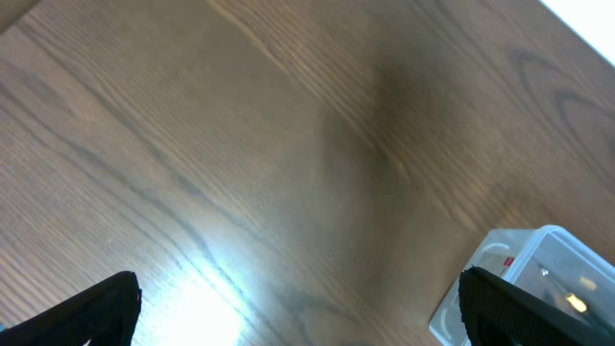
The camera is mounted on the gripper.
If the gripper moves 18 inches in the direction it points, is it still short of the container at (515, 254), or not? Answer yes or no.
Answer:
no
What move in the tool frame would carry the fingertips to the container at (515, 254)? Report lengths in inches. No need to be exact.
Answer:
9 inches to the right / 6 inches down / 8 inches forward
